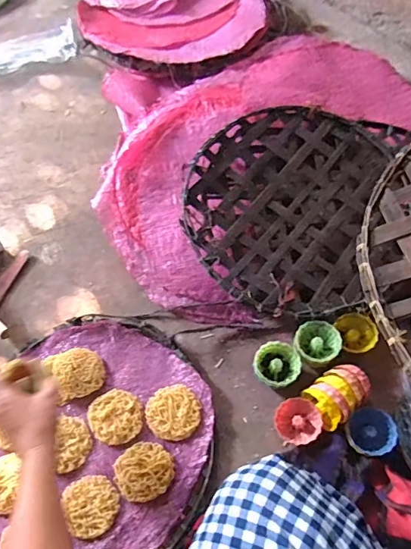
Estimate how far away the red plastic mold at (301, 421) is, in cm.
62.0
